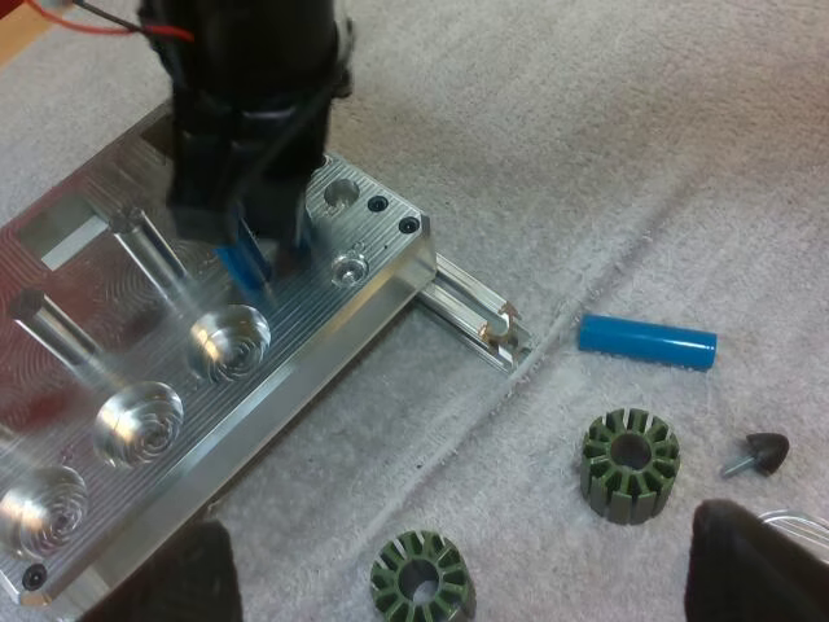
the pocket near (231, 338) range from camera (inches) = 14.5
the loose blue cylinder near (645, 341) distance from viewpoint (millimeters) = 388
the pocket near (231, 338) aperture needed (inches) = 1.6
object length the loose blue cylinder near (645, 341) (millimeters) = 64
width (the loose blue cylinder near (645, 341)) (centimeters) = 1.9
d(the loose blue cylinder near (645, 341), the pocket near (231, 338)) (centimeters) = 19.9
